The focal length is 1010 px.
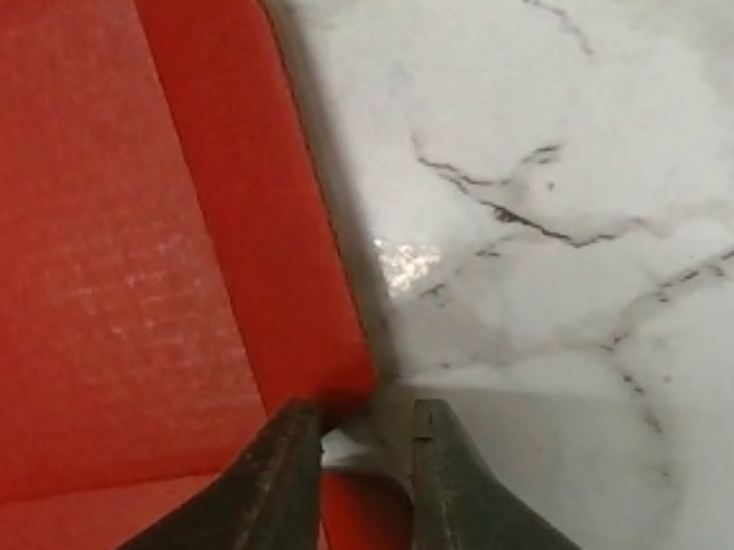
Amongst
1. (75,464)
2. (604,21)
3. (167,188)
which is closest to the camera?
(604,21)

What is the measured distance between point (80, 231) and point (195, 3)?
0.041 m

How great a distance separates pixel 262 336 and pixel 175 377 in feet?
0.058

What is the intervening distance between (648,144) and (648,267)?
0.65 inches

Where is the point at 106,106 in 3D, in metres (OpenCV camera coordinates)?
(-0.039, -0.025, 0.151)

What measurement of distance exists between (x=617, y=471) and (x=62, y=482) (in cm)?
9.4

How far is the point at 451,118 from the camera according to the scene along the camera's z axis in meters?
0.138

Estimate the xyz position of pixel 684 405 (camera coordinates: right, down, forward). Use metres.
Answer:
(0.044, 0.018, 0.138)

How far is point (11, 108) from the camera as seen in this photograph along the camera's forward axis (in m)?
0.156

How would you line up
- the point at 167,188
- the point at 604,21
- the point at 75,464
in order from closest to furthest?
the point at 604,21, the point at 167,188, the point at 75,464

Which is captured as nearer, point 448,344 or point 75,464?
point 448,344

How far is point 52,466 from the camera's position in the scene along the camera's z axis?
0.174 metres

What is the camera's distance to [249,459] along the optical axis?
4.63 inches

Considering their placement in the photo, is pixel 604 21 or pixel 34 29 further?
pixel 34 29

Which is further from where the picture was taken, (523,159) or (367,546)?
(367,546)

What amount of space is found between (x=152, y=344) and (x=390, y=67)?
0.191 feet

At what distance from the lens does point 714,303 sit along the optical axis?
0.133 m

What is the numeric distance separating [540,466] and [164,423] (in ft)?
0.199

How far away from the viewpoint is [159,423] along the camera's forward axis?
164mm

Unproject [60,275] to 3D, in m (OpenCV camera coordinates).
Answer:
(-0.049, 0.000, 0.162)

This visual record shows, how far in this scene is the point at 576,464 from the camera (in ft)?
0.477

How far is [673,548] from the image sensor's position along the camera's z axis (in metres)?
0.144

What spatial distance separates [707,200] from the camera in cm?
12.9
